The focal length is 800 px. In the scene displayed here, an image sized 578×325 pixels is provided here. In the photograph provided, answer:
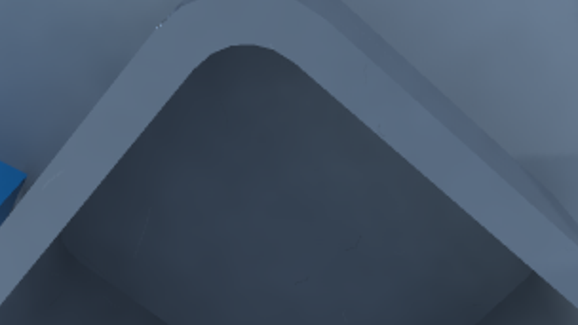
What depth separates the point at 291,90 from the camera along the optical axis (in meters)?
0.18

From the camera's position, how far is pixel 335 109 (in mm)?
178

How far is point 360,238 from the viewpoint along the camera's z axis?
0.19m

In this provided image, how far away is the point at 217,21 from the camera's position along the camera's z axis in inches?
4.67

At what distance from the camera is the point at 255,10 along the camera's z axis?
0.387 ft
